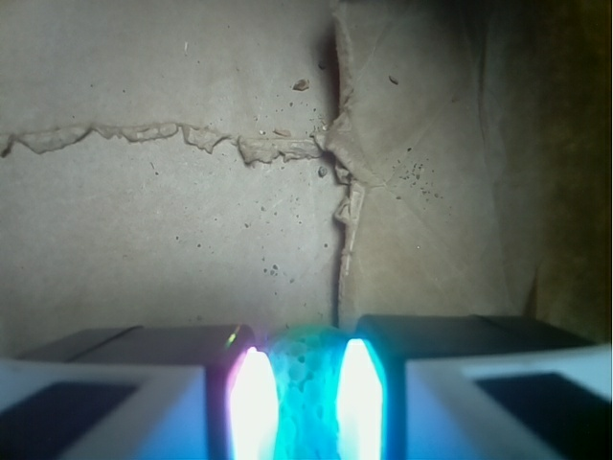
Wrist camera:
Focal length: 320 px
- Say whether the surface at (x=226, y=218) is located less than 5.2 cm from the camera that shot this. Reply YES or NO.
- NO.
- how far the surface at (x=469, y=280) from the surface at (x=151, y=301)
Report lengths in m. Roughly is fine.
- 0.09 m
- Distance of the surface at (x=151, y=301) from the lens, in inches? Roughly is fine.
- Looks like 3 in.
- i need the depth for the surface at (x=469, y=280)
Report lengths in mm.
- It's roughly 90 mm from the lens.
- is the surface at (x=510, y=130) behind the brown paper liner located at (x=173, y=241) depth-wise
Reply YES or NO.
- YES.
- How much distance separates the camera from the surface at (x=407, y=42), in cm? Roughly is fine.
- It's roughly 9 cm from the lens.
